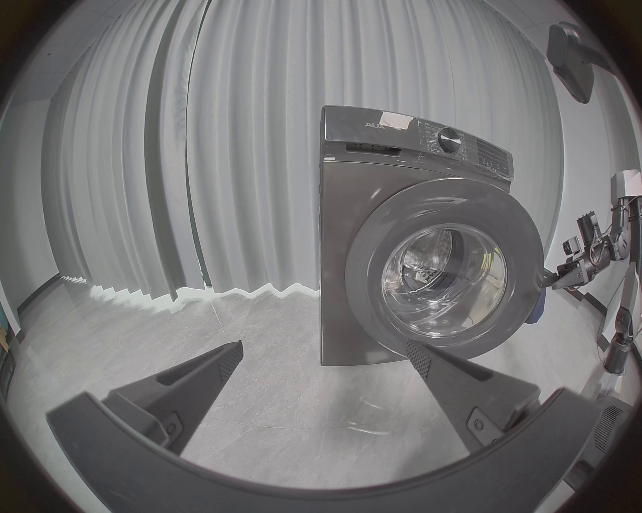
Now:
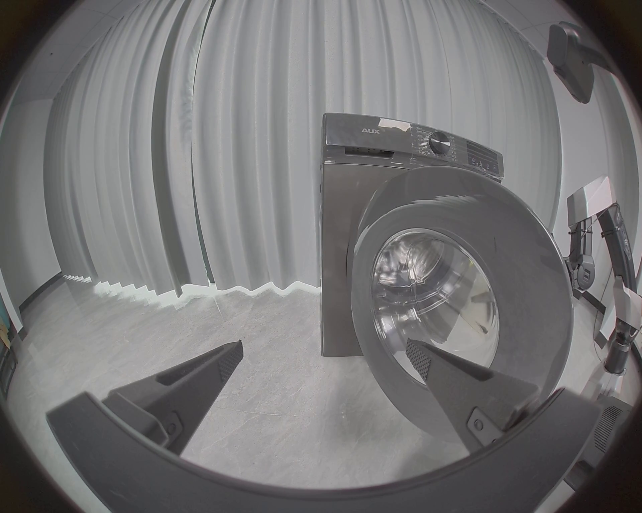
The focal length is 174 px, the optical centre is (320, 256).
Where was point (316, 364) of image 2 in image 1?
[315, 373]
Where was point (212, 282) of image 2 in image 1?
[208, 284]
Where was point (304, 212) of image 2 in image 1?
[302, 213]
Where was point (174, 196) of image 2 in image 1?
[168, 197]
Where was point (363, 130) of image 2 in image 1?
[367, 125]
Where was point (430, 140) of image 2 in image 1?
[440, 137]
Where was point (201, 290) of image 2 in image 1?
[197, 293]
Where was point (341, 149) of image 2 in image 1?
[342, 145]
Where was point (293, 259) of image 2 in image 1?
[291, 262]
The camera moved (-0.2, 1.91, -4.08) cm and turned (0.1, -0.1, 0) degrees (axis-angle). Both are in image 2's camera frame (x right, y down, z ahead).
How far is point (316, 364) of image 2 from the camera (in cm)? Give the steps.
Match in image 1: (315, 373)
Lens distortion: too large to triangulate
Depth ≈ 64.7 cm
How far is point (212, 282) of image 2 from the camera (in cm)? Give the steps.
Match in image 1: (208, 284)
Lens distortion: too large to triangulate
Depth ≈ 106.0 cm
